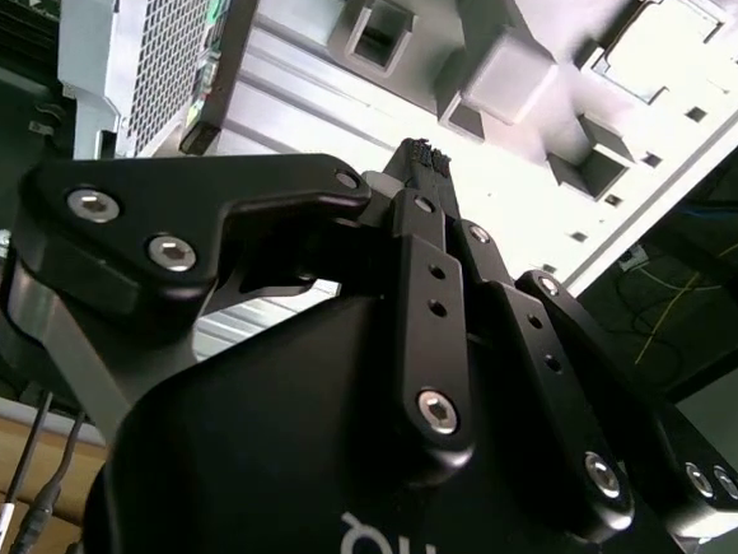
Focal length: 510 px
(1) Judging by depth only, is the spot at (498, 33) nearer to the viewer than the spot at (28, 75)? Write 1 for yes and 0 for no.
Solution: 1
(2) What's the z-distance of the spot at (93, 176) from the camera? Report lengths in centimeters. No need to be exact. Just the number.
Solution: 8
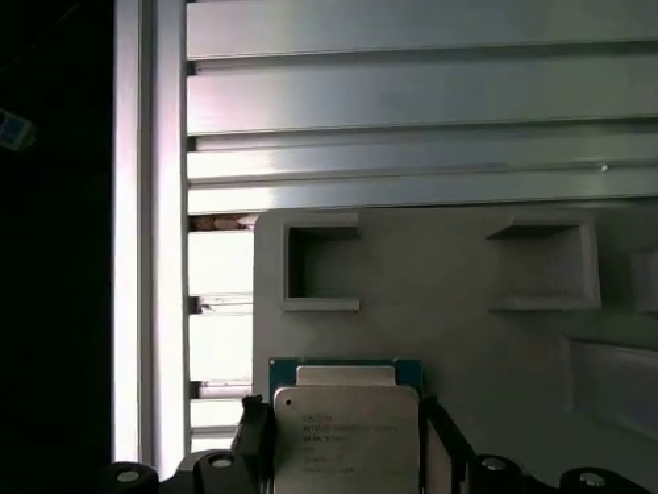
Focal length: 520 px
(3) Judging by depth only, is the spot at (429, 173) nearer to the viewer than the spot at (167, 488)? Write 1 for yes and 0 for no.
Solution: 0
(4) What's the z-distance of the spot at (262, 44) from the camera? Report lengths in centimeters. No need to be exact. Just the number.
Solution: 26
